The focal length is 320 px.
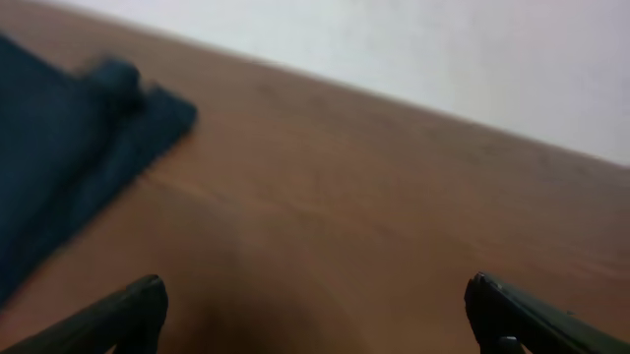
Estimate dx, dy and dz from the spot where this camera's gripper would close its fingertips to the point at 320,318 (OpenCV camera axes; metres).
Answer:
(0.003, 0.071, 0.141)

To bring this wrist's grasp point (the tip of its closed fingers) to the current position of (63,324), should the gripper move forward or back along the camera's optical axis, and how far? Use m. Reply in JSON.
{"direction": "back", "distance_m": 0.032}

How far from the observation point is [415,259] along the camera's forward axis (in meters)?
0.310

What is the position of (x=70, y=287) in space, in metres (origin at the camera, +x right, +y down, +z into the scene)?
(-0.158, 0.071, 0.202)

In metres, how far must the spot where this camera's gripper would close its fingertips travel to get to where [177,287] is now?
0.166

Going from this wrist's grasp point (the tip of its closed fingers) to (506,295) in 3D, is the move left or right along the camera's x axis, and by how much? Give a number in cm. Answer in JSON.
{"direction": "right", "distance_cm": 4.7}

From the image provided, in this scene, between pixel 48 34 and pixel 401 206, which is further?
pixel 48 34

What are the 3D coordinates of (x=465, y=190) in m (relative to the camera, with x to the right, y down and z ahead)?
(0.201, 0.017, 0.433)

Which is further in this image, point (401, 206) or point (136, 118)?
point (401, 206)

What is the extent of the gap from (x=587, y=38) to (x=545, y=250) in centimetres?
38.8

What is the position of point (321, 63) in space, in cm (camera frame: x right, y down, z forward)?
(0.7, -20.0, 55.9)

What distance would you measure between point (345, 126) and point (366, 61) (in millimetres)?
160

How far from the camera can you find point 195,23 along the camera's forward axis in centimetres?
52.1

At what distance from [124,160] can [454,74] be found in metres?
0.531

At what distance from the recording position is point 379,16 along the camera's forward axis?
50.8 cm

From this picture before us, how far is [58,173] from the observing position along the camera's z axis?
227 mm

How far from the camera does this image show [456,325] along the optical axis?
10.43 inches

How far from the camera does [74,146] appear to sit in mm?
237

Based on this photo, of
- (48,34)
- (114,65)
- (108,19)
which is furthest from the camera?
(108,19)

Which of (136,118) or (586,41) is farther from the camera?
(586,41)

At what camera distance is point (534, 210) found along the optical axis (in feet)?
1.462

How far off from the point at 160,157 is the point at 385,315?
0.252 m

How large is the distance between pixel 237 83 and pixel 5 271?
355mm

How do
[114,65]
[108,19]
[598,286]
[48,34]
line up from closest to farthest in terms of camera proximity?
[114,65] < [598,286] < [48,34] < [108,19]

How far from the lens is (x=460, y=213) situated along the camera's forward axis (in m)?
0.388

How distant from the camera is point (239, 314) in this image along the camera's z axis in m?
0.221

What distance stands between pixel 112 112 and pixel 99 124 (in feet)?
0.058
